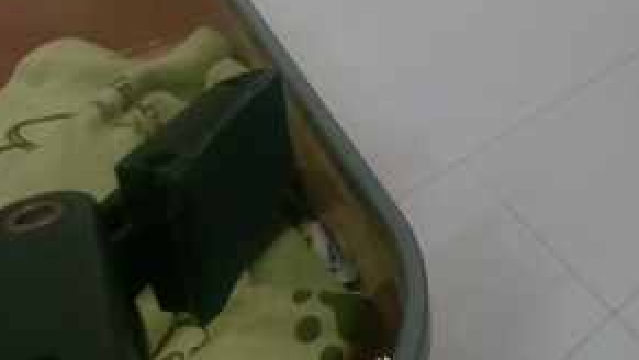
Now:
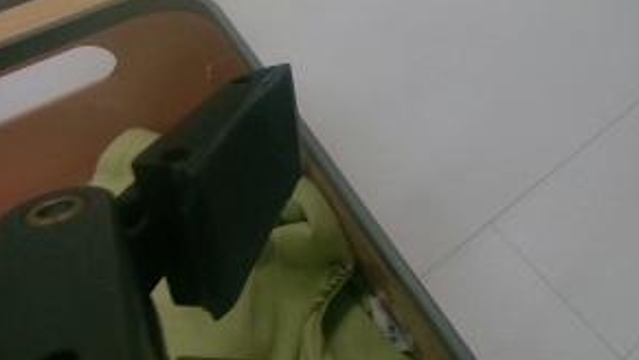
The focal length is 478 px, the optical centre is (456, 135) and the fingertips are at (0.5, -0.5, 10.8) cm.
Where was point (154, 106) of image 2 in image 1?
[94, 15]
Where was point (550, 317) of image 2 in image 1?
[528, 260]
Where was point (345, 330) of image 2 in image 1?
[275, 254]
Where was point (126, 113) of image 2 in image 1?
[59, 18]
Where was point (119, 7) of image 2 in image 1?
out of view
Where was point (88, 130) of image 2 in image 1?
[10, 32]
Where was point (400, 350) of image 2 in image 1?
[340, 281]
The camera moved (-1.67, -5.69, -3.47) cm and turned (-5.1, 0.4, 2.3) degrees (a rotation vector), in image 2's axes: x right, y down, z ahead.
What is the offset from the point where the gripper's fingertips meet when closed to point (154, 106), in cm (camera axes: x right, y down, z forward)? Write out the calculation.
Same point in image 1: (94, 15)
Lens distortion: small
Without the rotation = (94, 15) rotated by (5.1, -0.4, -2.3) degrees = (74, -17)
Disparity in y = -17 - 106 = -123 px
Pixels from centre = -17 - 135 = -152 px
Depth = (focal length × move down - pixels from centre × move ahead) / disparity = (478 × (-5.69) - (-152) × (-3.47)) / (-123) = (-2719.82 - 527.44) / (-123) = -3247.26 / (-123) = 26.4 cm
Right of the camera = (x - centre x) × depth / focal length = (154 - 456) × 26.4 / 478 = -16.7 cm
Down from the camera = (y - centre y) × depth / focal length = (106 - 135) × 26.4 / 478 = -1.6 cm
Offset = (right, down, depth) - fingertips = (-16.7, -1.6, 26.4) - (0.5, -0.5, 10.8) = (-17.2, -1.1, 15.6) cm
Between the fingers? no
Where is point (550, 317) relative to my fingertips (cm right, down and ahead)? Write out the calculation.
Same point in image 1: (528, 260)
Lens distortion: small
Without the rotation = (528, 260) rotated by (5.1, -0.4, -2.3) degrees = (527, 213)
Disparity in y = 213 - 317 = -104 px
Pixels from centre = 213 - 135 = 78 px
Depth = (focal length × move down - pixels from centre × move ahead) / disparity = (478 × (-5.69) - 78 × (-3.47)) / (-104) = (-2719.82 - (-270.66)) / (-104) = -2449.16 / (-104) = 23.5 cm
Right of the camera = (x - centre x) × depth / focal length = (550 - 456) × 23.5 / 478 = 4.6 cm
Down from the camera = (y - centre y) × depth / focal length = (317 - 135) × 23.5 / 478 = 8.9 cm
Offset = (right, down, depth) - fingertips = (4.6, 8.9, 23.5) - (0.5, -0.5, 10.8) = (4.1, 9.4, 12.7) cm
Between the fingers? no
